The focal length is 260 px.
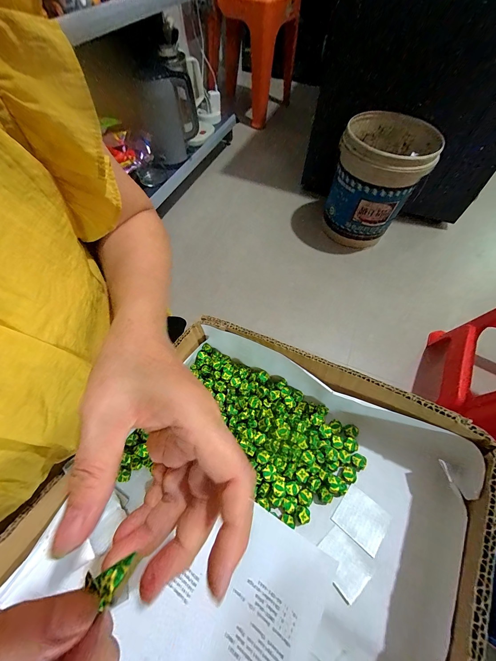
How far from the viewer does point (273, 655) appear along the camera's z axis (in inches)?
6.74

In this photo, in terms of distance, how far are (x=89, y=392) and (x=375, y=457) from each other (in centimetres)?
23.7

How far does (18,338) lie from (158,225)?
192 millimetres

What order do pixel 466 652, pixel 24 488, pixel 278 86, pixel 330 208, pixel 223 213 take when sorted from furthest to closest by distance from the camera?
pixel 278 86 > pixel 223 213 > pixel 330 208 > pixel 24 488 > pixel 466 652

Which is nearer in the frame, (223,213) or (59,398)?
(59,398)

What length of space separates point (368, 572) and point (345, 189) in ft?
2.899

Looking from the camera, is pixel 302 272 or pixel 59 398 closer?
pixel 59 398

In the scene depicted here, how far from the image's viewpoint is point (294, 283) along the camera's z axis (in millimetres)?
898

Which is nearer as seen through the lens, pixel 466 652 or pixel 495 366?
pixel 466 652

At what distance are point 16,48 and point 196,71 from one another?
1323 mm

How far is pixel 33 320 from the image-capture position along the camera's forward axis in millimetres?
142

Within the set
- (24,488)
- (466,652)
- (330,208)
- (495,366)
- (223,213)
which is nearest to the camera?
(466,652)

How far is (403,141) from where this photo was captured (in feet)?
2.484

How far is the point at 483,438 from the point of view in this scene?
7.13 inches

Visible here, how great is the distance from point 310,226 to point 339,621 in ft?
3.376

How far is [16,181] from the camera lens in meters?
0.134

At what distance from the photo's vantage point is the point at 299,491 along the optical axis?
220 millimetres

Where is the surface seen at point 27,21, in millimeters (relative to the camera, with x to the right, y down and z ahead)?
(-103, -144, 119)

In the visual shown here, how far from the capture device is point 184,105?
0.875m

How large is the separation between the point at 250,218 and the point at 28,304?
1.024 metres

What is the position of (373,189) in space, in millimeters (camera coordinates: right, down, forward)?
(356, -401, 726)

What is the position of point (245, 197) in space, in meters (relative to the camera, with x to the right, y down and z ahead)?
(-0.011, -0.580, 1.108)

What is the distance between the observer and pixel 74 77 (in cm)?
13.6
